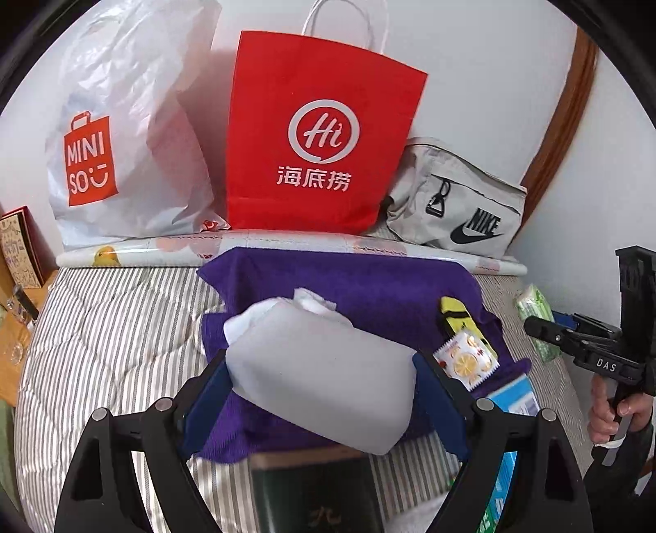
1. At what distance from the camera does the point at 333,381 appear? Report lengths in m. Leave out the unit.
0.100
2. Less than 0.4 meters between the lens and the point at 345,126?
yes
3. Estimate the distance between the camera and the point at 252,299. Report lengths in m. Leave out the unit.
0.260
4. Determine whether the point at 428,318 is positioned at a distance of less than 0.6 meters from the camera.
yes
